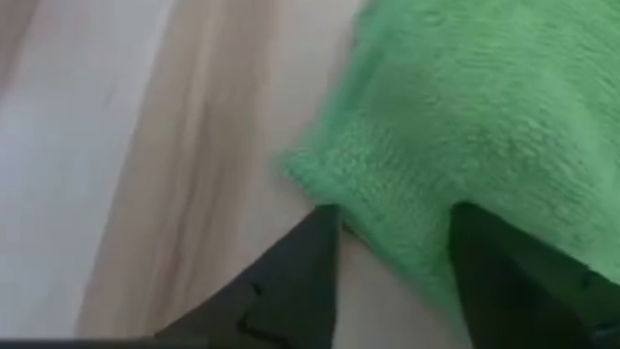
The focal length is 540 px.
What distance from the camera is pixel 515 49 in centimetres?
10.4

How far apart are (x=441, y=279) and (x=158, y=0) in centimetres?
8.7

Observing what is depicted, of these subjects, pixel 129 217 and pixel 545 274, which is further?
pixel 129 217

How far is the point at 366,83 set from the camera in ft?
0.361

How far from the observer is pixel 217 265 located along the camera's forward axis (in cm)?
11.5

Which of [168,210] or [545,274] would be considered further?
[168,210]

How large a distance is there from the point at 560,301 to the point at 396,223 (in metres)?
0.043

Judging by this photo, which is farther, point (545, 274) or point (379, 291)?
point (379, 291)

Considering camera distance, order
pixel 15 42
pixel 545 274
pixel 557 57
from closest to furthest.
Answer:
1. pixel 545 274
2. pixel 557 57
3. pixel 15 42

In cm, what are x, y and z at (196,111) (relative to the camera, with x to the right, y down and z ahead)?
(-2.4, -1.4, 11.9)

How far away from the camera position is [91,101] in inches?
4.83

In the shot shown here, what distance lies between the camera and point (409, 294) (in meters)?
0.108

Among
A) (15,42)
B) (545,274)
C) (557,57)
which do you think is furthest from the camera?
(15,42)

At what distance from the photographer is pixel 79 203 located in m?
0.120

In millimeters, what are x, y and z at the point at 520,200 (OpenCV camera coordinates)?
(40, 5, 102)

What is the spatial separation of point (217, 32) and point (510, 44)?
0.063m

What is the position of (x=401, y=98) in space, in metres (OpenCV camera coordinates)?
(0.018, -0.015, 0.107)

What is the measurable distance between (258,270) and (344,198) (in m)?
0.037

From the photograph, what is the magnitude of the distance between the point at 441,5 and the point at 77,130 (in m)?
0.083

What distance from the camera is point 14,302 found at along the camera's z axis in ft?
0.393

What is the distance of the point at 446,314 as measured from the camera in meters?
0.107

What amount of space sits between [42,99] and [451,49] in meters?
0.090

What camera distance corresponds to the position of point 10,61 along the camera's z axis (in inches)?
4.97
